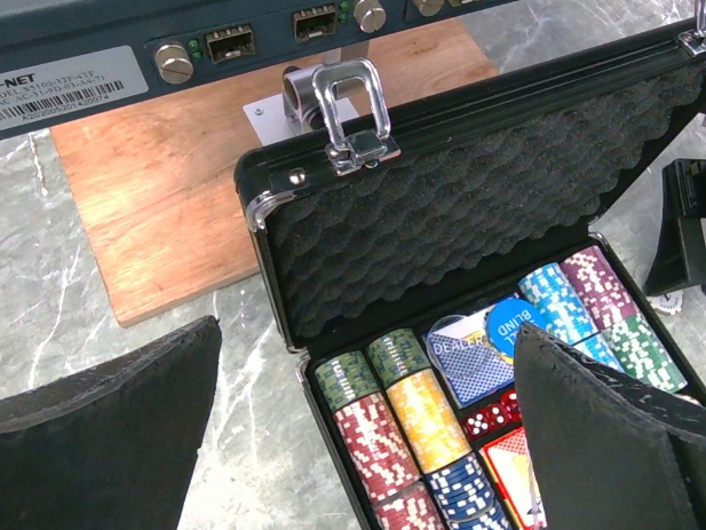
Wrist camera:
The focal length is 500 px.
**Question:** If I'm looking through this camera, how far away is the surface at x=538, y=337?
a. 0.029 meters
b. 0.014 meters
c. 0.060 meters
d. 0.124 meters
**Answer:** d

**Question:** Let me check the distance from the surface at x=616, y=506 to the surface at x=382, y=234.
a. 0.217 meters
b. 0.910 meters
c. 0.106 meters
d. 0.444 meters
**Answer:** a

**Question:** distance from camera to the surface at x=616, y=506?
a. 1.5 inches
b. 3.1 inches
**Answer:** b

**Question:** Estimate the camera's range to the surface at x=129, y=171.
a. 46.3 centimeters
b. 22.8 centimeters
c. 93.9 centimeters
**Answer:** a

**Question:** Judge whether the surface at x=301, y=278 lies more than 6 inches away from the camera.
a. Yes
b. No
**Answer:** a

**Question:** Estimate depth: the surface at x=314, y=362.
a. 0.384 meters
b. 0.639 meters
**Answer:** a

